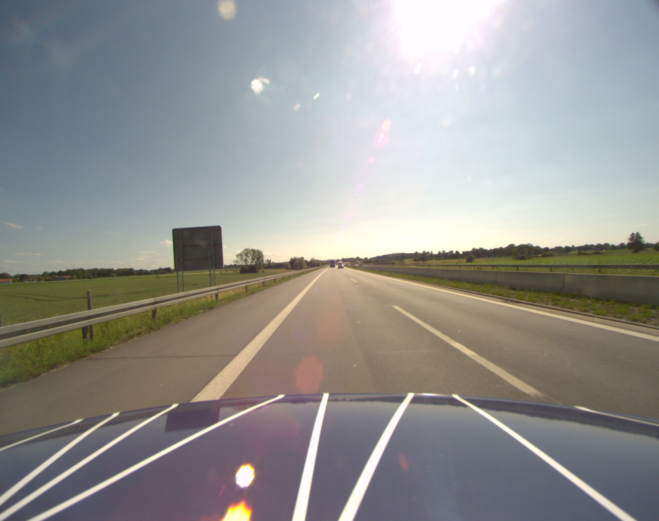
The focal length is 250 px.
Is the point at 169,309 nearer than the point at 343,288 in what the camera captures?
Yes

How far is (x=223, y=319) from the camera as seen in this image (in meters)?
7.91

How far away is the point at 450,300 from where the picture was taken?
1041 cm

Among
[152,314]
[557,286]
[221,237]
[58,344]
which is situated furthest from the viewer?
[221,237]

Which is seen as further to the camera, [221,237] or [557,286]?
[221,237]

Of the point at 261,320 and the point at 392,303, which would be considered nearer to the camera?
the point at 261,320

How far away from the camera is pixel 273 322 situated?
736 cm

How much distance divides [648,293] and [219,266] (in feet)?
52.9

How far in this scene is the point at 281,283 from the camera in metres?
22.2

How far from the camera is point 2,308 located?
64.5 feet

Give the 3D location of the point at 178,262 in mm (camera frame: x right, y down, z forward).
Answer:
(-8478, 124, 13897)

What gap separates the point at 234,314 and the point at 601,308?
443 inches

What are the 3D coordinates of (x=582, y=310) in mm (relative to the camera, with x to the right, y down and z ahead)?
(7324, 1463, 7362)

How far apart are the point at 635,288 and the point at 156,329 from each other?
12888mm

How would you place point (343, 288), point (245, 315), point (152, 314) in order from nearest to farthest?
1. point (152, 314)
2. point (245, 315)
3. point (343, 288)

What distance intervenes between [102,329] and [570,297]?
13394 mm

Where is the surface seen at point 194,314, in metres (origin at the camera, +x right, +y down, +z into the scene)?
(-4.58, 1.83, 8.38)

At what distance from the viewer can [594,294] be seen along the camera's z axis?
7.94 metres

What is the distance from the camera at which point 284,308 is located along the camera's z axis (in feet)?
31.0

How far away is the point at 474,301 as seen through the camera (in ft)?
33.1

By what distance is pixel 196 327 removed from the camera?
6996 mm

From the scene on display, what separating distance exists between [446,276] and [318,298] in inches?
419

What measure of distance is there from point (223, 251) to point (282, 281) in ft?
37.3
